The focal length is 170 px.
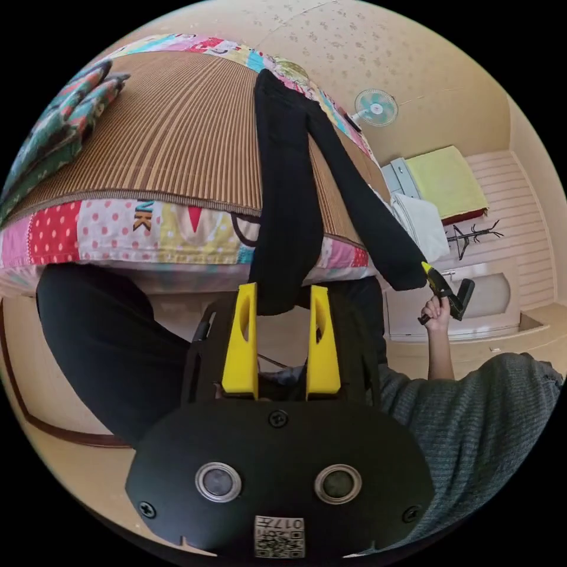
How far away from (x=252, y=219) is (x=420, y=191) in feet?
7.564

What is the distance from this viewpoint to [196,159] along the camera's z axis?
0.176 metres

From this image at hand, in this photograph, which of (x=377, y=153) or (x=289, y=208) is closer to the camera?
(x=289, y=208)

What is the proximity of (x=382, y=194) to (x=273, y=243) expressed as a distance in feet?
3.133

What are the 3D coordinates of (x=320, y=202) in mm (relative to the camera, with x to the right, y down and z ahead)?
(83, -205, 361)

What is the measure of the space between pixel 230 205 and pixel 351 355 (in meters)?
0.226

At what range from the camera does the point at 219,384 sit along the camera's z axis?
6.1cm

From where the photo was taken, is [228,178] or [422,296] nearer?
[228,178]

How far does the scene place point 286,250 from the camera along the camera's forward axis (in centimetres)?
26.3

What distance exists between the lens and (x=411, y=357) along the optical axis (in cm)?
100.6

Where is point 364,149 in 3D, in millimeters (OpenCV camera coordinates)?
(556, -985, 851)

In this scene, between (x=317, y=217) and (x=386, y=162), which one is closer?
(x=317, y=217)

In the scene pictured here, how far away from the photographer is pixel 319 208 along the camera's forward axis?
32.6 centimetres

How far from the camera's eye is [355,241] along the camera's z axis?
17.42 inches

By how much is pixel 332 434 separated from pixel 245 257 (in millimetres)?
241

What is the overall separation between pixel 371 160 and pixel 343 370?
4.549 feet

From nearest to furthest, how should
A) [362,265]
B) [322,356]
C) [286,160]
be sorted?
1. [322,356]
2. [286,160]
3. [362,265]

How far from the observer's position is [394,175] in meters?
1.526

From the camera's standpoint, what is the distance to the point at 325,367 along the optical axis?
0.069m

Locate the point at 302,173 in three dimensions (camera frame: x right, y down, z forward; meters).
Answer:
(0.036, -0.240, 0.298)

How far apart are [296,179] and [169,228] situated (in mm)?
249

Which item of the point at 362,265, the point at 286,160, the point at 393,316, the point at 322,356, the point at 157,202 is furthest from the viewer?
the point at 393,316

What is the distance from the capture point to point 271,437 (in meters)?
0.041
